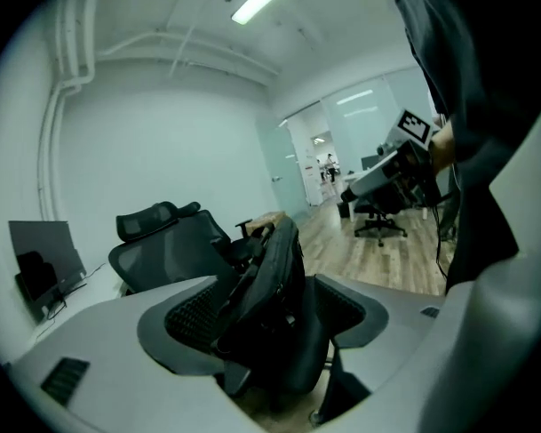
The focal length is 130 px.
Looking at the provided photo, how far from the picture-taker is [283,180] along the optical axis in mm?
2859

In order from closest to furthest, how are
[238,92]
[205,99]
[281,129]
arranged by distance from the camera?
[205,99] → [238,92] → [281,129]

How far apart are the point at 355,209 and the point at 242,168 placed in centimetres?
186.1

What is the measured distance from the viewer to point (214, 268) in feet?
2.243

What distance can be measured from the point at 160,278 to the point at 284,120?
3.633 metres

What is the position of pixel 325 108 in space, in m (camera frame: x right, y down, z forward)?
(1.135, -2.192, 2.178)

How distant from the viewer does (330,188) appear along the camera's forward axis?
418.2cm

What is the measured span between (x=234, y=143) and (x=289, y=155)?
1.407 m

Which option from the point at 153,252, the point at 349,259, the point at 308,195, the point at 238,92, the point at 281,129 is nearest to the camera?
the point at 153,252

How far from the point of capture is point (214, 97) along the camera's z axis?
1.773 meters

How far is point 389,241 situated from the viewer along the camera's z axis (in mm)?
1328

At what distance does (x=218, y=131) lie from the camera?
1.860 m

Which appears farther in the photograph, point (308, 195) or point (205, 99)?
point (308, 195)

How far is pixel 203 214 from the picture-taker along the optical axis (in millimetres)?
1627

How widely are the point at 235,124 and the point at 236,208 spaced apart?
1533mm

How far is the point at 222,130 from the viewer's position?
1.915 m

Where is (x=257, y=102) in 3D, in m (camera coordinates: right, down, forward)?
(-0.300, -2.586, 2.479)

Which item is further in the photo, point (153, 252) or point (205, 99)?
point (205, 99)

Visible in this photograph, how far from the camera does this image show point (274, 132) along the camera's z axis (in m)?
2.763

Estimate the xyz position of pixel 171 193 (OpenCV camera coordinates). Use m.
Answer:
(-1.188, -0.268, 1.375)

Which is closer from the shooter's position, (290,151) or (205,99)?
(205,99)

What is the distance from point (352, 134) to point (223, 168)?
244.2 cm

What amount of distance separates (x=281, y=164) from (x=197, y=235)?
253.1 cm
